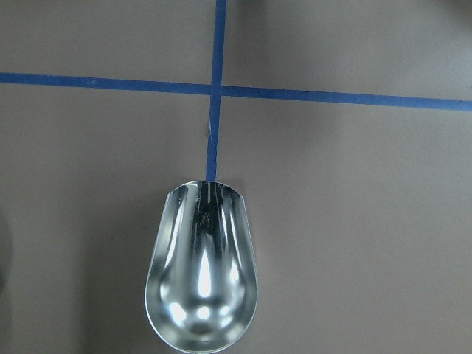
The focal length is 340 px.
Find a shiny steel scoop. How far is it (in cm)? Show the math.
Position in the image: (200, 298)
Edges: (150, 267), (254, 267)
Span in the image = 254 - 150 = 104 px
Actual span ≈ 9.5 cm
Distance = focal length × actual span / span in the image = 340 × 9.5 / 104 = 31.1 cm
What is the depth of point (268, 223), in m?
0.337
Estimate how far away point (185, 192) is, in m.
0.323
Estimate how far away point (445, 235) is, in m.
0.344
